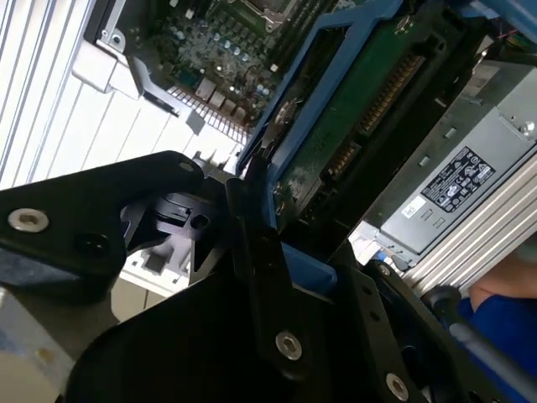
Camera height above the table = 48 cm.
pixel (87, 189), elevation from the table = 41 cm.
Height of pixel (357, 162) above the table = 38 cm.
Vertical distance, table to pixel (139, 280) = 0 cm.
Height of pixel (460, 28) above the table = 38 cm.
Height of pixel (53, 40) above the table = 0 cm.
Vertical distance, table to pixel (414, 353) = 42 cm.
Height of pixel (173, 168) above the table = 38 cm.
